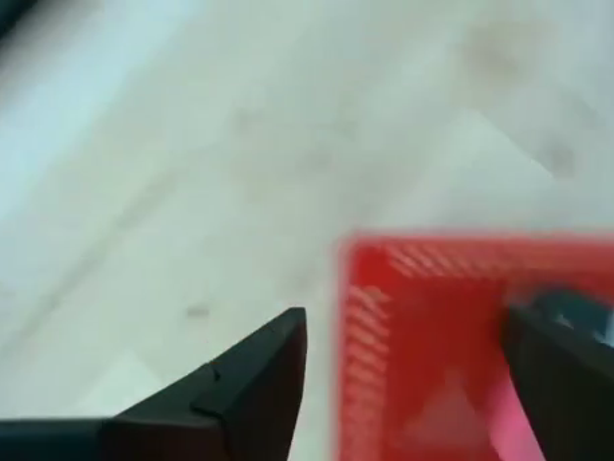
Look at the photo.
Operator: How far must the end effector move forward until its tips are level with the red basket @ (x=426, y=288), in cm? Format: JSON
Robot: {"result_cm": 8.3}
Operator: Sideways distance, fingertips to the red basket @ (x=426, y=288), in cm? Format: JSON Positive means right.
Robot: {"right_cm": 1.9}
